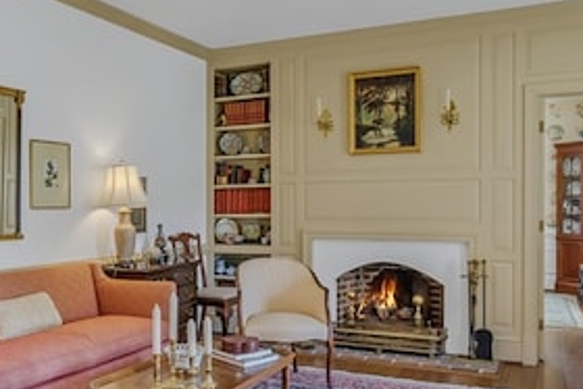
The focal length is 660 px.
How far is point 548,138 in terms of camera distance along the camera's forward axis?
10.1m

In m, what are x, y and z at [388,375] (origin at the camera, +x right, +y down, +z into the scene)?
(0.71, 1.37, 4.98)

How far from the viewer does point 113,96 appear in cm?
520

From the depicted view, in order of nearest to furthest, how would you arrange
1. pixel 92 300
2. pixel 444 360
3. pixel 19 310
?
pixel 19 310
pixel 92 300
pixel 444 360

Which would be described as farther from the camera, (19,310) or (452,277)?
(452,277)

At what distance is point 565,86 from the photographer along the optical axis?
5491 millimetres

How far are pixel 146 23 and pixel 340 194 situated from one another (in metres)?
2.31

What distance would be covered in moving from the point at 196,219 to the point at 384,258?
6.02 feet

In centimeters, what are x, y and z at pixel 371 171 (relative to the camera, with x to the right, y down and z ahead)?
(70, -20, 607)

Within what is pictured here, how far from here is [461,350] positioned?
18.7 ft

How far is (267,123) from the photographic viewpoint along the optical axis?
6.48 meters

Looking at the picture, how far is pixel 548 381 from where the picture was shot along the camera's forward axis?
4971 mm

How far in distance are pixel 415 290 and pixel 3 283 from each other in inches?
143

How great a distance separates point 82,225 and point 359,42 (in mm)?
2981

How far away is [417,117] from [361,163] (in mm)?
627

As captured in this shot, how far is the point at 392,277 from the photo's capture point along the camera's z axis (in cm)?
613

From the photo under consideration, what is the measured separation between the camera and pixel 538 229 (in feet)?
18.3

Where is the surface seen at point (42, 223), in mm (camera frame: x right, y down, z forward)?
(-1762, 206, 4449)

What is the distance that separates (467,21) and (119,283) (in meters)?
3.56

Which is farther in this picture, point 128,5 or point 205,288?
point 205,288

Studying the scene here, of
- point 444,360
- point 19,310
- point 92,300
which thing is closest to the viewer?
point 19,310

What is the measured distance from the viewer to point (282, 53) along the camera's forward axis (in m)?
6.39
